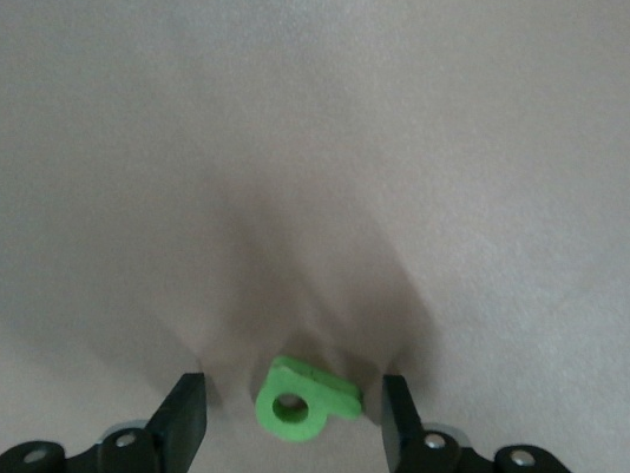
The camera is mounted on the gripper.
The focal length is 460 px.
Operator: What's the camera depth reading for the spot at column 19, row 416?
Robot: approximately 0.160 meters
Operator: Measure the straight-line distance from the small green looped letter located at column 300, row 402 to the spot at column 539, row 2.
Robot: approximately 0.141 meters
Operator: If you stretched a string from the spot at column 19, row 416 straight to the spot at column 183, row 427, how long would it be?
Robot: approximately 0.071 meters
